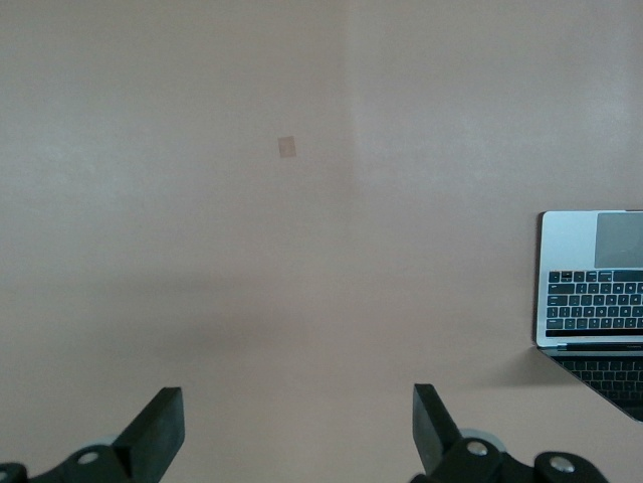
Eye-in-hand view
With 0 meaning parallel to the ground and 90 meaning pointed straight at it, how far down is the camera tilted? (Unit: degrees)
84
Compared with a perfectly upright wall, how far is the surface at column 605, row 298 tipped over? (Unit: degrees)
89
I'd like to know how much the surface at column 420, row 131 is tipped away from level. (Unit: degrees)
0
